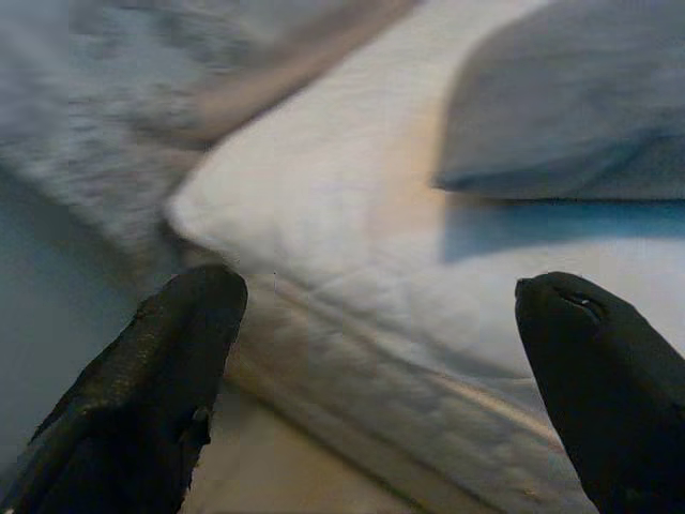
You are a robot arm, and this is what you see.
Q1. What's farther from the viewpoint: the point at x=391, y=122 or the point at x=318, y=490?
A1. The point at x=318, y=490.

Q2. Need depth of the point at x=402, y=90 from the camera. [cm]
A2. 62.8 cm.

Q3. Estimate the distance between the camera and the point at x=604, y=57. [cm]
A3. 29.7 cm.

